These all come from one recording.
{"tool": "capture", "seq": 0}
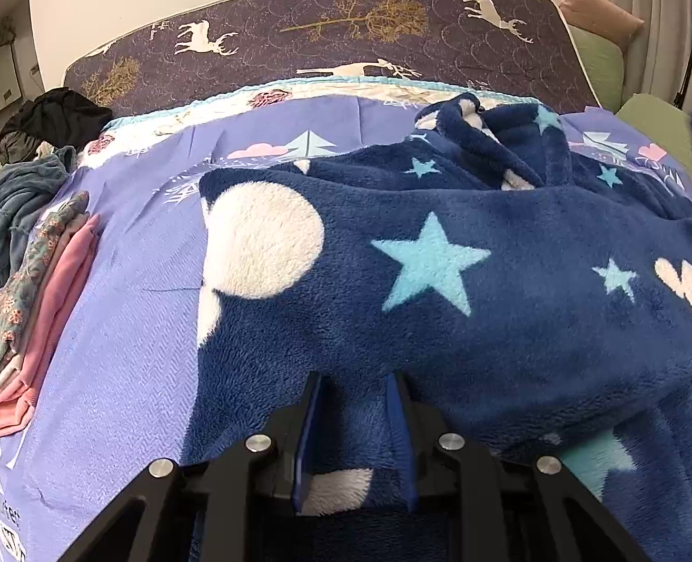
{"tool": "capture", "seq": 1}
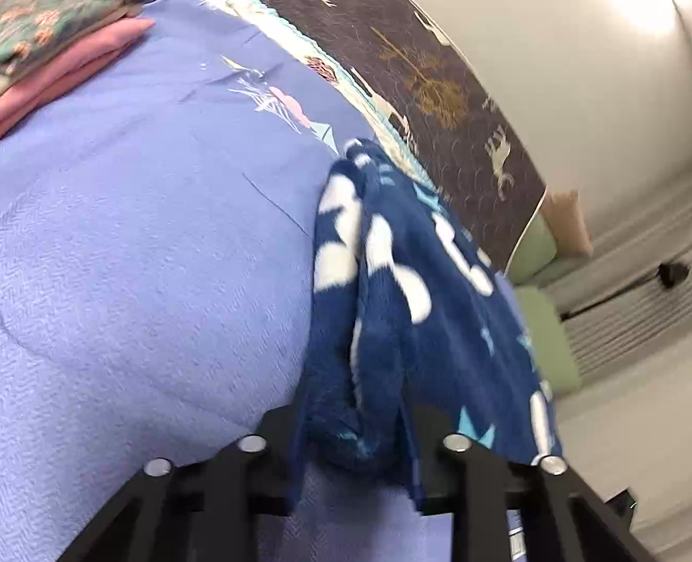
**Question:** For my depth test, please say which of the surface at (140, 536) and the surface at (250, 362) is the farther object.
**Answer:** Farther: the surface at (250, 362)

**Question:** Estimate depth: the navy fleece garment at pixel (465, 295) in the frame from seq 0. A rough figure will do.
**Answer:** Estimated at 5 in.

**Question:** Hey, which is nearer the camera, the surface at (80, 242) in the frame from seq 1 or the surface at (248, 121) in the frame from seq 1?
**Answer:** Should be the surface at (80, 242) in the frame from seq 1.

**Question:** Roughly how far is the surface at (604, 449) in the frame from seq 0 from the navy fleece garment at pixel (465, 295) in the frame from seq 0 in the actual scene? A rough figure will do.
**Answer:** My estimate is 3 in.

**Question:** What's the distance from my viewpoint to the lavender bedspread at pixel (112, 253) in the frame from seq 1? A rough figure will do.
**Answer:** Looks like 3 in.

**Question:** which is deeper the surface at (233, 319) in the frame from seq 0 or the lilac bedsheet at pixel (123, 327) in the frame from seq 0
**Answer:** It's the lilac bedsheet at pixel (123, 327) in the frame from seq 0.

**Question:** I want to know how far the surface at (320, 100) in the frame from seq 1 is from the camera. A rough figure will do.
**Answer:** Roughly 21 in from the viewpoint.

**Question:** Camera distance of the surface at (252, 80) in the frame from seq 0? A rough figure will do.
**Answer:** Roughly 28 in from the viewpoint.

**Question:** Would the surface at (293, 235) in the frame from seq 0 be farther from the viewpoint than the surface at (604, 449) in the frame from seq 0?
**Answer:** yes

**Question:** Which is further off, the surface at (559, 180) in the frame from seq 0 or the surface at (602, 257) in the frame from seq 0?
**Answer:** It would be the surface at (559, 180) in the frame from seq 0.

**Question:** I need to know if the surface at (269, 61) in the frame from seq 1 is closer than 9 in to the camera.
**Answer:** no

